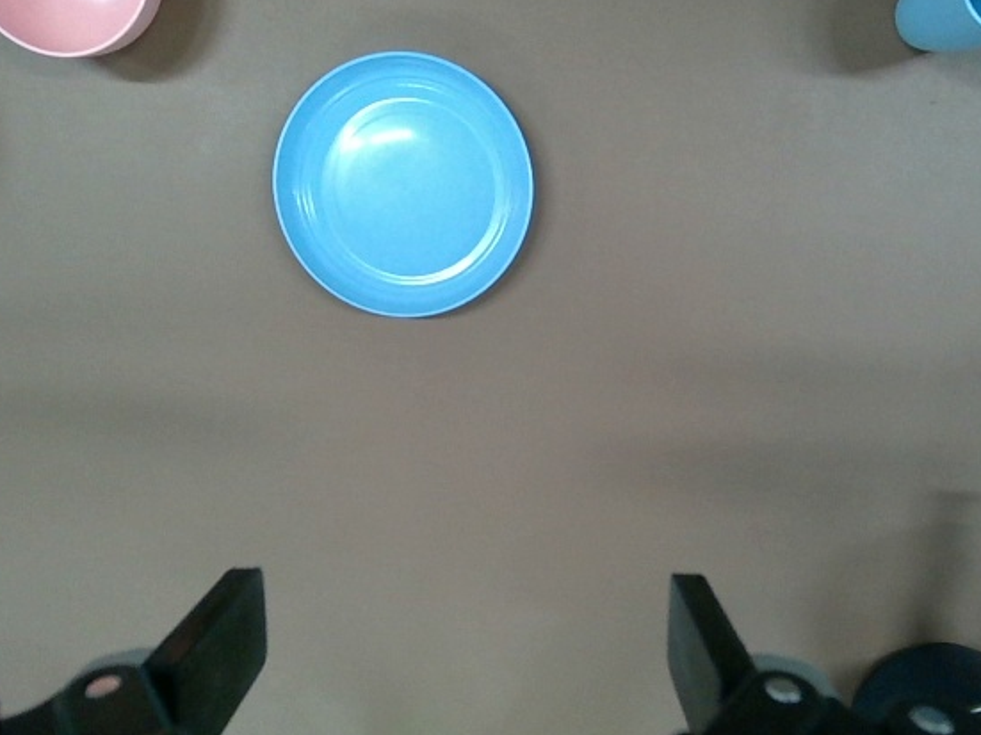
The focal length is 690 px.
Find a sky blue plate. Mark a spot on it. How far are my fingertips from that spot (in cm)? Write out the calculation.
Where the fingertips would meet: pixel (473, 589), depth ~ 16.4 cm
Sky blue plate: pixel (403, 182), depth ~ 54.1 cm
Ahead = object depth - fingertip depth = 54.1 - 16.4 = 37.7 cm
Right of the fingertips ~ -8.0 cm
Down from the fingertips ~ -18.3 cm
Straight-line distance = sqrt(ahead**2 + right**2 + down**2) = sqrt(37.7**2 + (-8.0)**2 + (-18.3)**2) = 42.7 cm
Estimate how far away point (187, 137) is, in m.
0.54
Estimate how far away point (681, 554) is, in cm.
61.0
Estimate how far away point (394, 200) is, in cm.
54.4
